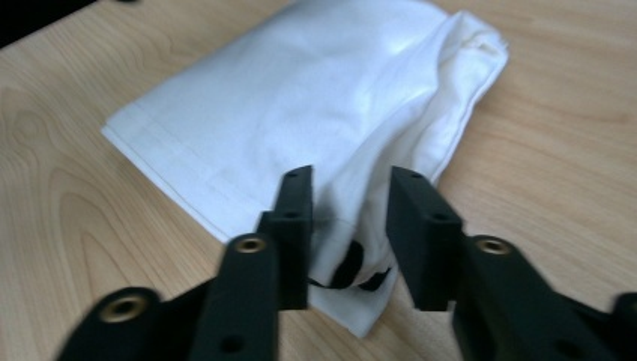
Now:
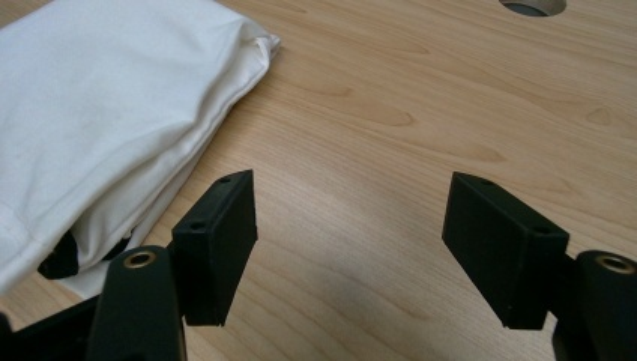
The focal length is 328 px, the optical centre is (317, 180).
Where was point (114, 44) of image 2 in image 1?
[351, 55]
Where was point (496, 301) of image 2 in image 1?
on the gripper
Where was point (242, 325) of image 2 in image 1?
out of view
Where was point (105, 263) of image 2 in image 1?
[358, 303]
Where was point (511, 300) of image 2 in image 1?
on the gripper
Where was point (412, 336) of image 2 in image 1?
out of view
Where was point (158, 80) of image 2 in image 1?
[406, 95]
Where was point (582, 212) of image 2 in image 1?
out of view
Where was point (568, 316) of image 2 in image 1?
on the gripper
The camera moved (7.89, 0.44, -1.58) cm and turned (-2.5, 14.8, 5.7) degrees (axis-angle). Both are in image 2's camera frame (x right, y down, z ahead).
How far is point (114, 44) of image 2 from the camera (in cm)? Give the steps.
Same point in image 1: (351, 55)
Lens distortion: small
Corrected for the turn = (351, 55) rotated by (2.5, -14.8, -5.7) degrees = (252, 38)
Parallax in x = 252 - 114 = 138 px
Pixels from centre = 252 - 317 = -65 px
Depth = (focal length * move right - pixels from centre * move ahead) / parallax = (328 * 7.89 - (-65) * (-1.58)) / 138 = (2587.92 - 102.7) / 138 = 2485.22 / 138 = 18.0 cm
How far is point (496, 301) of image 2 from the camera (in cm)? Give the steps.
Same point in image 1: it moves with the camera, so can't triangulate
Depth by eye ≈ 7.7 cm
